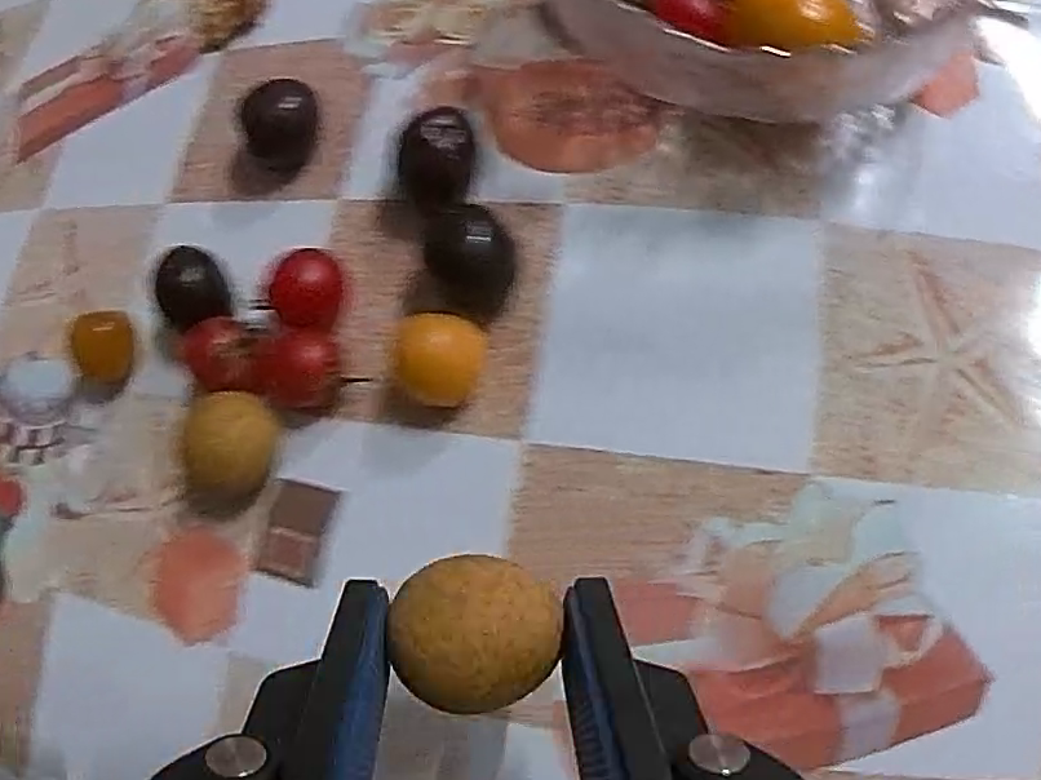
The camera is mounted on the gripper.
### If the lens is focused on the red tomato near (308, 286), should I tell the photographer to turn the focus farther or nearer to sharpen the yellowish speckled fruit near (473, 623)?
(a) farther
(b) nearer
b

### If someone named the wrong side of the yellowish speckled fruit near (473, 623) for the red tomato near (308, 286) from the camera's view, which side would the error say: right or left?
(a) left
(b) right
b

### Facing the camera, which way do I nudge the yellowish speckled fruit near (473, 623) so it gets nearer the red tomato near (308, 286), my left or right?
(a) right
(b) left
a

